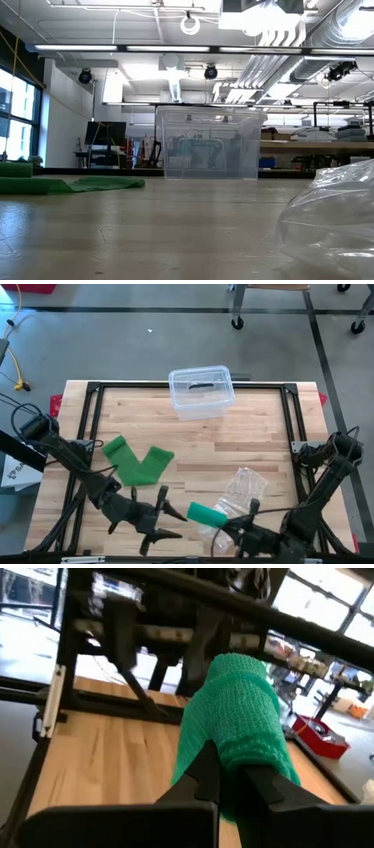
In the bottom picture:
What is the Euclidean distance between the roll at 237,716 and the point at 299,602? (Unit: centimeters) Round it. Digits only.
398

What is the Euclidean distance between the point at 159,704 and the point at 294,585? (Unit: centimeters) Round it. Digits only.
347

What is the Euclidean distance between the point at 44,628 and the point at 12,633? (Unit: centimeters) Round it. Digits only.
39

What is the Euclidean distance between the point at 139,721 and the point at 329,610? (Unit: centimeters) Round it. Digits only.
384

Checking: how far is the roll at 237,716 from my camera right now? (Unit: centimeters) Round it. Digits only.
10

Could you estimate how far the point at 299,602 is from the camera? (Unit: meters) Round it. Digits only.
3.44

